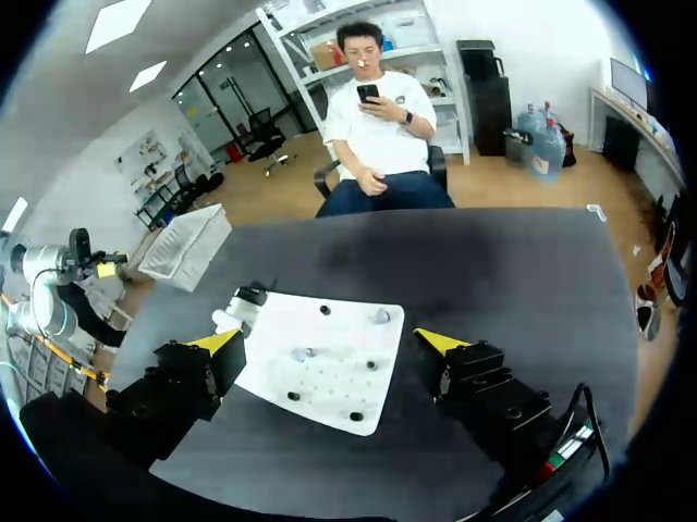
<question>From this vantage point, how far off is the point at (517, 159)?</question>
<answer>about 1274 millimetres</answer>
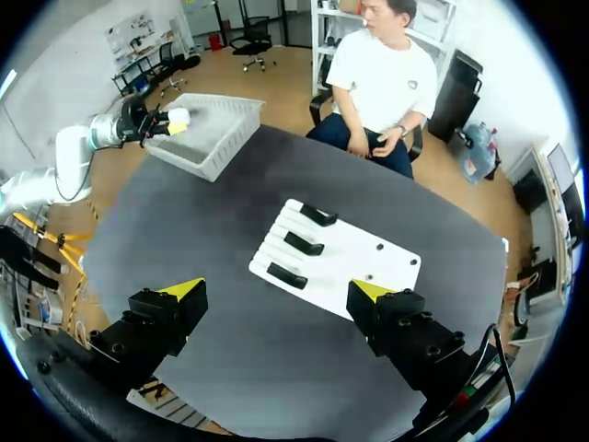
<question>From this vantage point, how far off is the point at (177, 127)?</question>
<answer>about 356 millimetres</answer>
